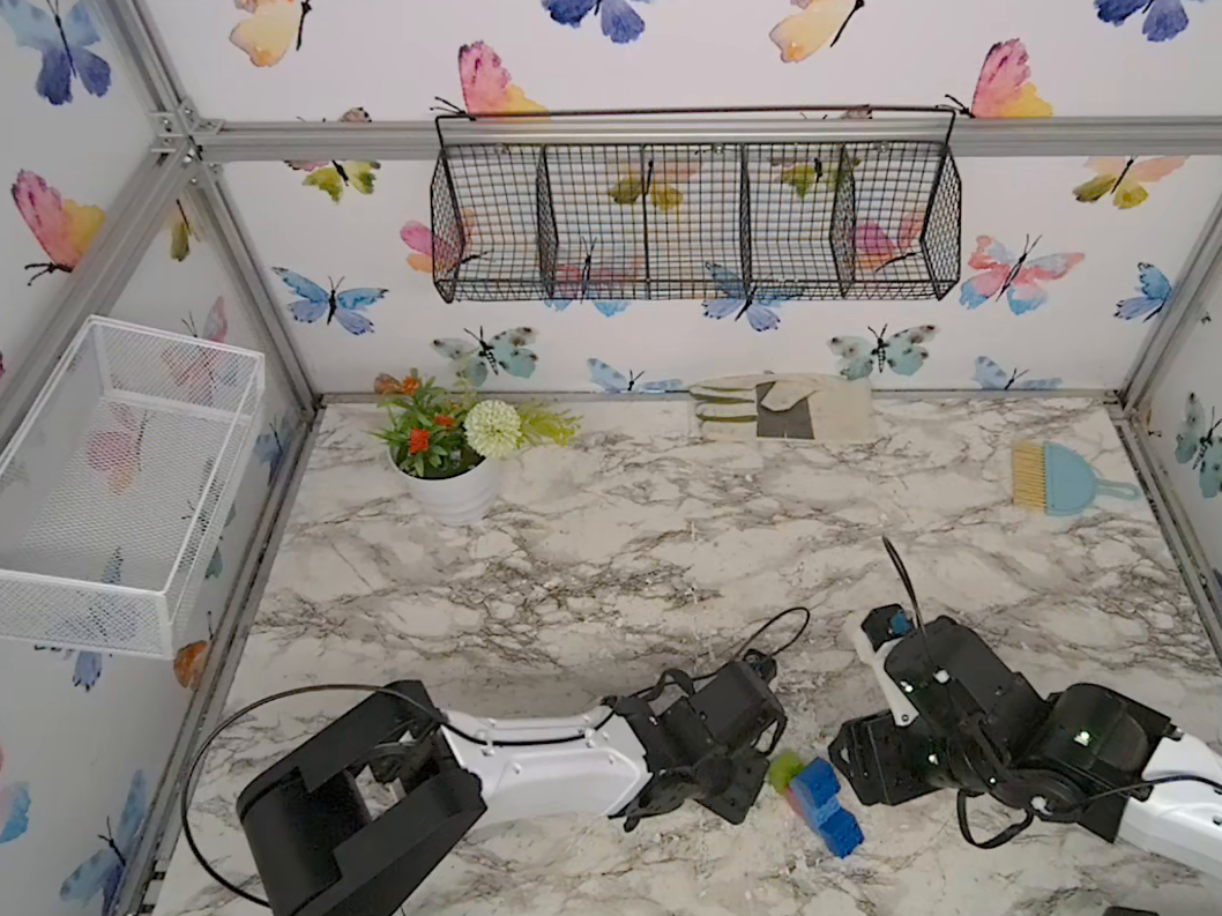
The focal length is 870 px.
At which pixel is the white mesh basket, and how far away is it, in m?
(121, 471), 0.894 m
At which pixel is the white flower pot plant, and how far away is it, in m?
(445, 445), 0.987 m
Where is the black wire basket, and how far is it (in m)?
(585, 202), 0.992 m
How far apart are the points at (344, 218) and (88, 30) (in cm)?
29.2
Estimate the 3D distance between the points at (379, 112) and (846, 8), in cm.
50.8
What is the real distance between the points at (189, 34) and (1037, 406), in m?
1.122
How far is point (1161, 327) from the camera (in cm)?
116.6
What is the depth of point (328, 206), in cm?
103.7
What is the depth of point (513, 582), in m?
1.044
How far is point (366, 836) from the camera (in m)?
0.453
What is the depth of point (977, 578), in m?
1.051
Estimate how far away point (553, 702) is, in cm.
94.6
